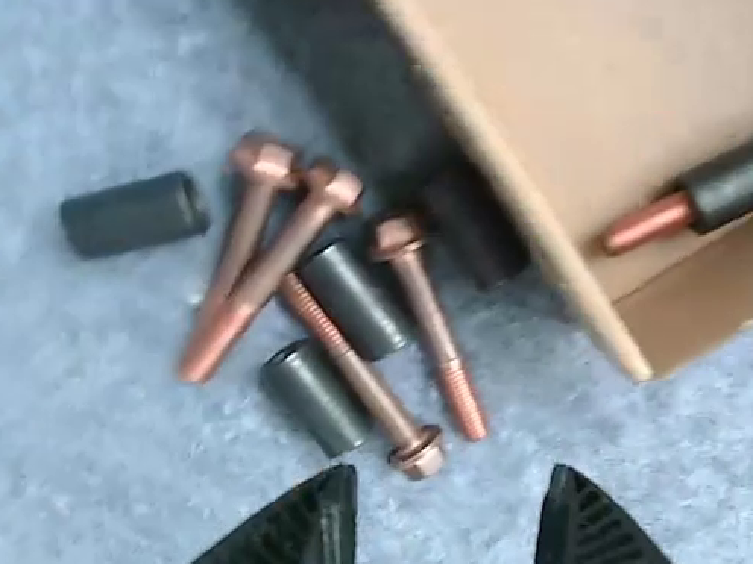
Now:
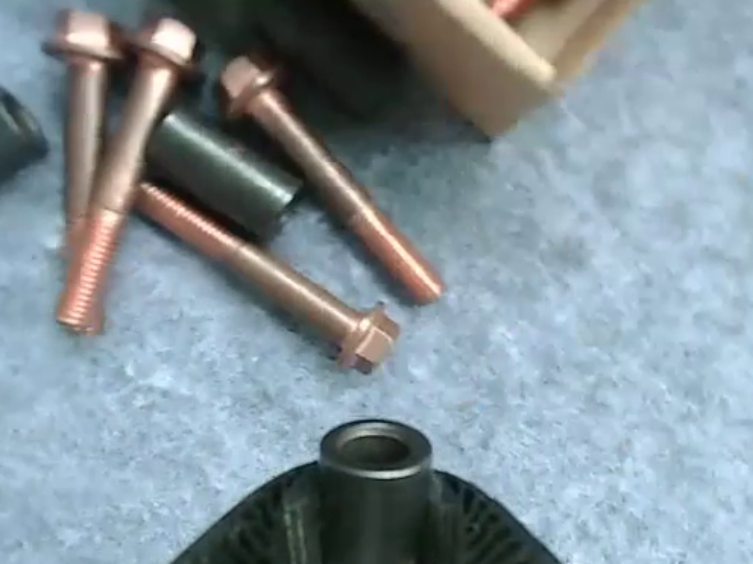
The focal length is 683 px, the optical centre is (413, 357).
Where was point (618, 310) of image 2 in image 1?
[629, 482]
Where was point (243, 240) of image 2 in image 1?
[352, 348]
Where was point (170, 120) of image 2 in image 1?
[323, 252]
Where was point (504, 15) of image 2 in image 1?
[631, 251]
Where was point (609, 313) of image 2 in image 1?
[621, 482]
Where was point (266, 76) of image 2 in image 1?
[415, 242]
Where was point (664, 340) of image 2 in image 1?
[654, 513]
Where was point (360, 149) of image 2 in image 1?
[472, 297]
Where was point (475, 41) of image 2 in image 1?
[599, 335]
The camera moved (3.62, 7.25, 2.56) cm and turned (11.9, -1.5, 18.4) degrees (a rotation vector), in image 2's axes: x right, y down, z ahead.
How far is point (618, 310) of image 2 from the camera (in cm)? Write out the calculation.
Same point in image 1: (629, 482)
Lens distortion: small
With the camera's turn undone = (629, 482) rotated by (-11.9, 1.5, -18.4) degrees = (714, 551)
Parallax in y = 551 - 310 = 241 px
Pixels from centre = 551 - 357 = 194 px
Depth = (focal length * move down - pixels from centre * move ahead) / parallax = (683 * 7.25 - 194 * 2.56) / 241 = (4951.75 - 496.64) / 241 = 4455.11 / 241 = 18.5 cm
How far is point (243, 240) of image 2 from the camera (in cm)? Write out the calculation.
Same point in image 1: (352, 348)
Lens distortion: small
With the camera's turn undone = (352, 348) rotated by (-11.9, 1.5, -18.4) degrees = (392, 506)
Parallax in y = 506 - 240 = 266 px
Pixels from centre = 506 - 357 = 149 px
Depth = (focal length * move down - pixels from centre * move ahead) / parallax = (683 * 7.25 - 149 * 2.56) / 266 = (4951.75 - 381.44) / 266 = 4570.31 / 266 = 17.2 cm
